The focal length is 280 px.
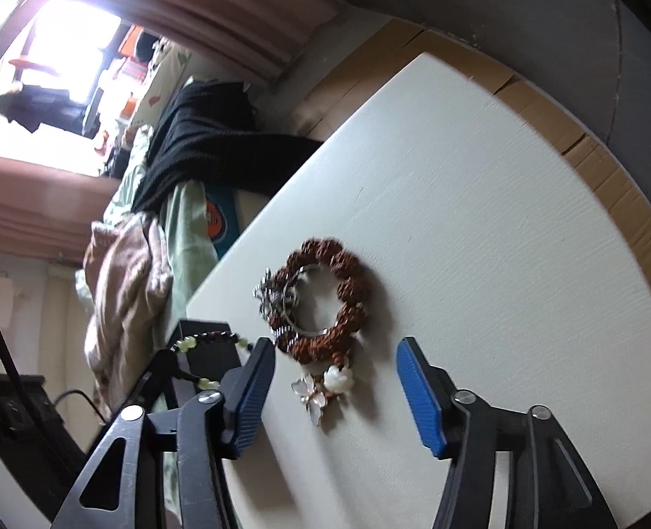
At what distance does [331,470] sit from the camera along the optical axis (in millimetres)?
163

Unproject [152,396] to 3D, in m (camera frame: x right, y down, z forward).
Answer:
(-0.104, 0.077, 0.127)

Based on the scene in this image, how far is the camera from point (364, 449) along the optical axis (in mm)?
151

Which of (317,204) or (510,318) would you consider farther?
(317,204)

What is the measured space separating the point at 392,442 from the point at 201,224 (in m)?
0.537

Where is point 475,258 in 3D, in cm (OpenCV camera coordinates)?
(7.8, -0.3, 12.9)

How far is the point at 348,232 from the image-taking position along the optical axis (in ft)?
0.634

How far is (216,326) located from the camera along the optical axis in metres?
0.270

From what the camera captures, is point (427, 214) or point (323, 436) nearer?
point (427, 214)

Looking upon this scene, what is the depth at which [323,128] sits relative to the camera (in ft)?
3.060

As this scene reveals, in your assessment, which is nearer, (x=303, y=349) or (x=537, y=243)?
(x=537, y=243)

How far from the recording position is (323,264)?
7.30 inches

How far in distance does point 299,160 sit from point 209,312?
655 millimetres

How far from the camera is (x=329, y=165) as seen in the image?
218 mm

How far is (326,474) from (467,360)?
0.138m

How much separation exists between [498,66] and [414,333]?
81.1 centimetres

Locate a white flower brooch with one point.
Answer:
[322, 389]

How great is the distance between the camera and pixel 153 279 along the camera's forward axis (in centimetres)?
45.2
